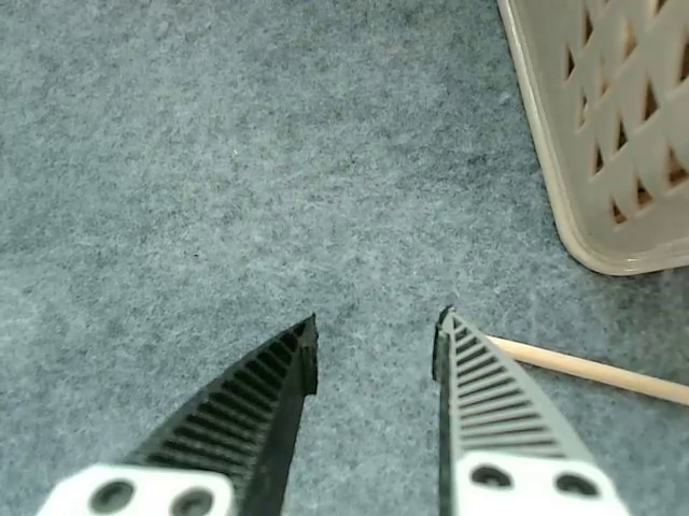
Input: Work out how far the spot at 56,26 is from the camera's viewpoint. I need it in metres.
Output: About 0.216 m.
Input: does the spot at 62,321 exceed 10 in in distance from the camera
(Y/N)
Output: N
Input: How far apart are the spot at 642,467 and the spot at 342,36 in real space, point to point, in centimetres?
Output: Approximately 18.6 cm.
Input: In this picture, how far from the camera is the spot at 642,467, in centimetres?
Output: Roughly 15.1 cm.
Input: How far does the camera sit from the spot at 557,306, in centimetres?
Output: I'd estimate 16.5 cm.
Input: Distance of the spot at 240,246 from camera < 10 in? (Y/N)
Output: Y
